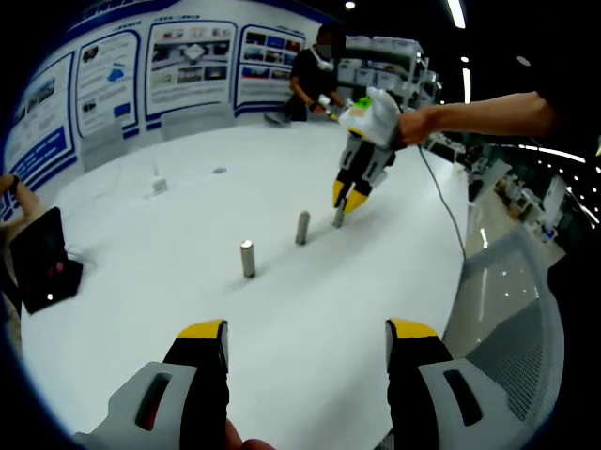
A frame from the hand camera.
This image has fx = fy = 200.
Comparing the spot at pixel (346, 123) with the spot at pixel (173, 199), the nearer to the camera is the spot at pixel (346, 123).
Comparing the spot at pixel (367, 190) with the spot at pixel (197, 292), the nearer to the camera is the spot at pixel (197, 292).
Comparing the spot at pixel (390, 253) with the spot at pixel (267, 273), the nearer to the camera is the spot at pixel (267, 273).
